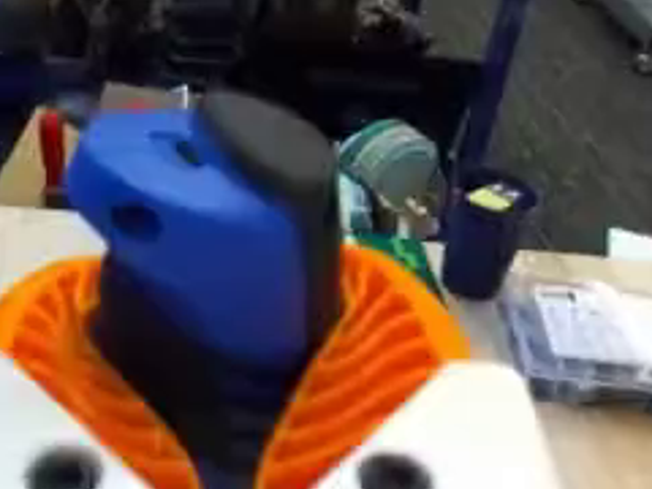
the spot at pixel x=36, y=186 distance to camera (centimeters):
110.0
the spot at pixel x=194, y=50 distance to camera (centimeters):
276.7
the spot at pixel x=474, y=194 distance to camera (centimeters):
95.9
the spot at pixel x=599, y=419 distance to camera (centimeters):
85.2
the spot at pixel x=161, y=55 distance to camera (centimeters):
277.8
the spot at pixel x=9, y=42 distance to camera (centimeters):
276.5
